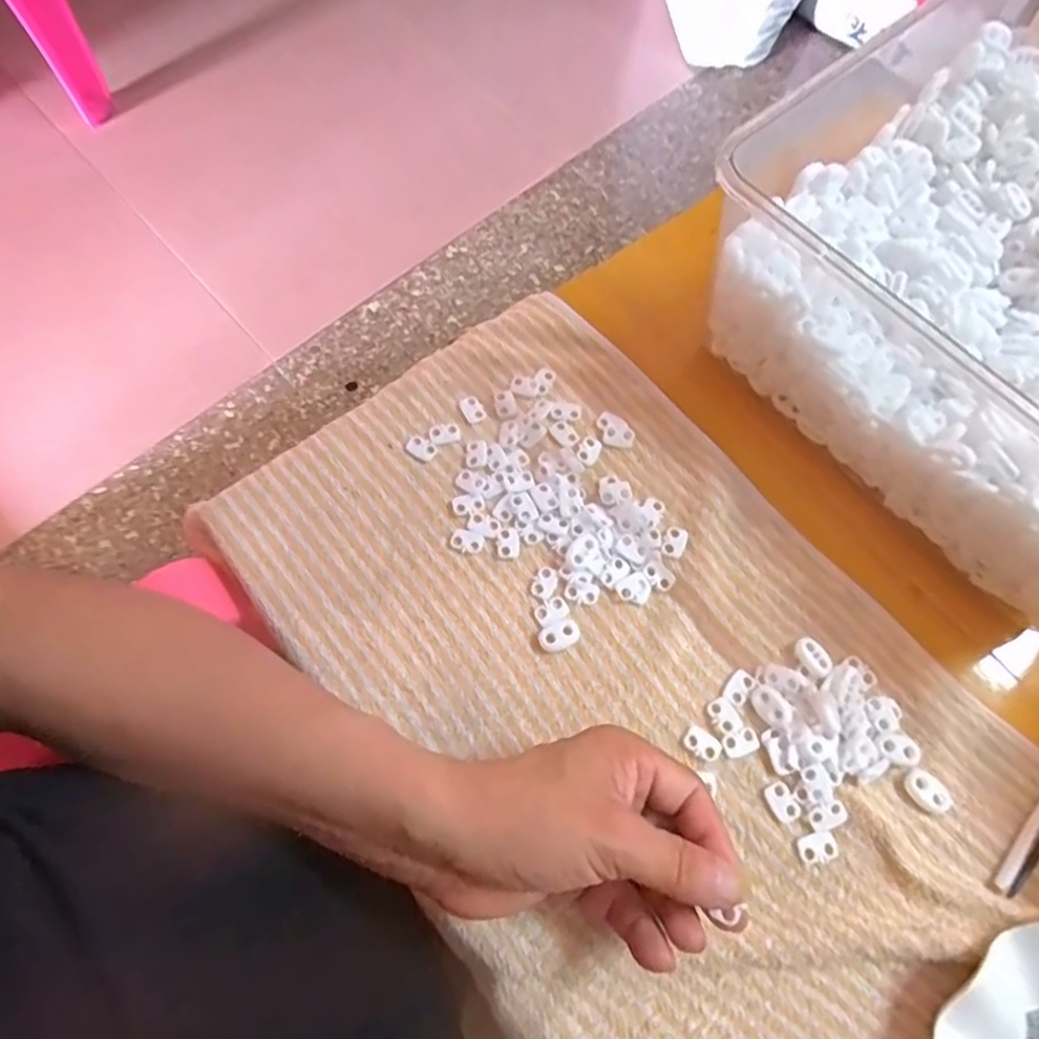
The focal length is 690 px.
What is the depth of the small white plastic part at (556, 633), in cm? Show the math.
Opposite edges: (539, 644), (579, 627)
Real span ≈ 2.3 cm
Span in the image = sqrt((579 - 539)^2 + (644 - 627)^2) = 43 px
Depth = focal length * real span / span in the image = 690 * 2.3 / 43 = 36.9 cm
